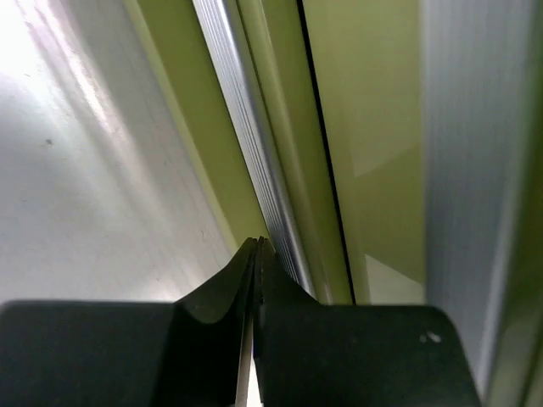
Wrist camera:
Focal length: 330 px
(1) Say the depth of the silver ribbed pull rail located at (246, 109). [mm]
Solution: About 95 millimeters
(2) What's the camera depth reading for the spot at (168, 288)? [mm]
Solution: About 178 millimeters
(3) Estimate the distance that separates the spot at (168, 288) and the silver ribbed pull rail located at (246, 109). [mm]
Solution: About 120 millimeters
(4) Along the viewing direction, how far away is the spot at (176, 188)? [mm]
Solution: About 162 millimeters
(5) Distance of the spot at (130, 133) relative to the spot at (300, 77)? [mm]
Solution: About 86 millimeters
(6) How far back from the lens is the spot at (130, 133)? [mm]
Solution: About 141 millimeters
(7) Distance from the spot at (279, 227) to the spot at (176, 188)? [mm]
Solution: About 69 millimeters
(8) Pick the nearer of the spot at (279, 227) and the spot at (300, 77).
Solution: The spot at (300, 77)
